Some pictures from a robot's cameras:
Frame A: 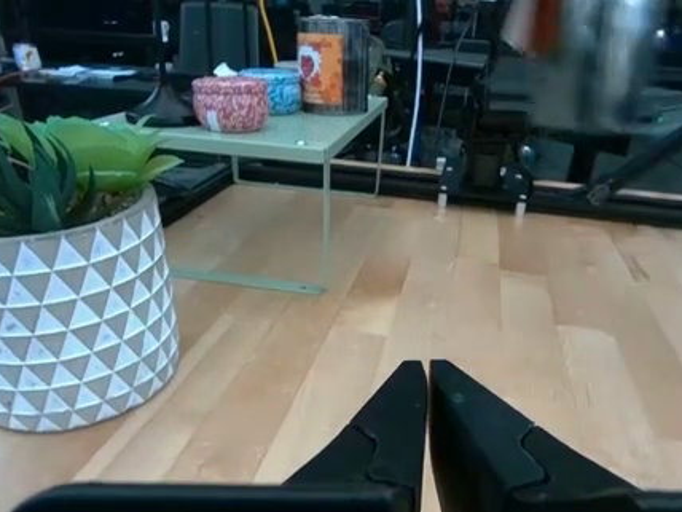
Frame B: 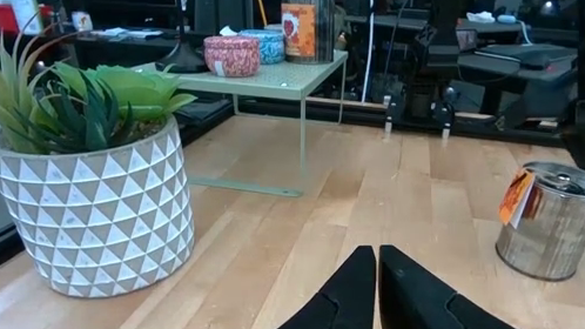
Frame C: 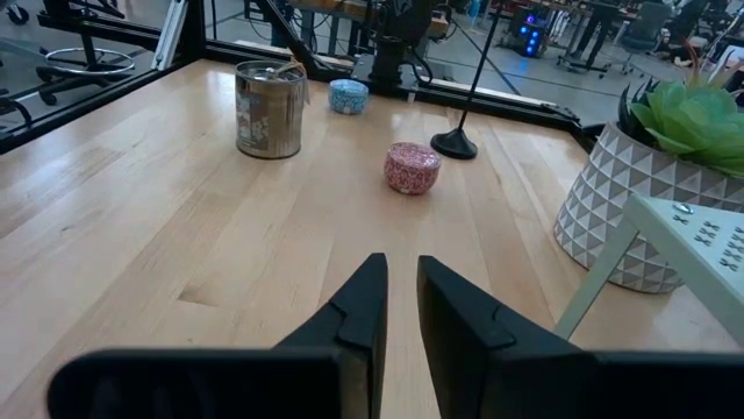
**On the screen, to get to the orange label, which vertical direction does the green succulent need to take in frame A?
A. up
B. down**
A

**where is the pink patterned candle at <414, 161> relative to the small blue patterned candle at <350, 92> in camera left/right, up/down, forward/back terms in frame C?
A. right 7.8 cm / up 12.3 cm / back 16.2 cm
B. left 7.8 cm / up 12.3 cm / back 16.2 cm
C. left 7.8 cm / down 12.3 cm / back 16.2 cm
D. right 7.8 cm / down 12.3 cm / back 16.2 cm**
D

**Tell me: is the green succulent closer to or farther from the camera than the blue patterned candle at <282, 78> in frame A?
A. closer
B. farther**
A

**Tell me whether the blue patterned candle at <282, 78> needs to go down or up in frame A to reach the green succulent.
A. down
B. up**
A

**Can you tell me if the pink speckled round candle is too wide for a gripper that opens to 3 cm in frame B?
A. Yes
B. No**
A

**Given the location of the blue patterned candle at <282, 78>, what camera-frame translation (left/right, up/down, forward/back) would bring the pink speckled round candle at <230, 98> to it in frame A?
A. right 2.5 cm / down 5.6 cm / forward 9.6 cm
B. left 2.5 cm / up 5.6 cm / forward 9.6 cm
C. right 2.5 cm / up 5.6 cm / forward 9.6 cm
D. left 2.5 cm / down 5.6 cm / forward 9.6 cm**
C

